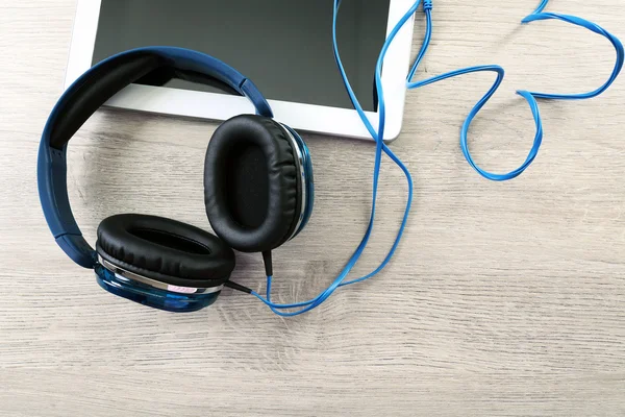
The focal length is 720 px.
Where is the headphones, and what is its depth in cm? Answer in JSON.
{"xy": [231, 189], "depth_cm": 47.2}
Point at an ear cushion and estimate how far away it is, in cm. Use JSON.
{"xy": [165, 250], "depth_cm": 44.6}
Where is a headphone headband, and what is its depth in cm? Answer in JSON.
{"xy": [90, 103], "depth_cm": 48.0}
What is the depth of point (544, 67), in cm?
50.0
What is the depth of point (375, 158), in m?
0.489
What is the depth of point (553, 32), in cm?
50.1
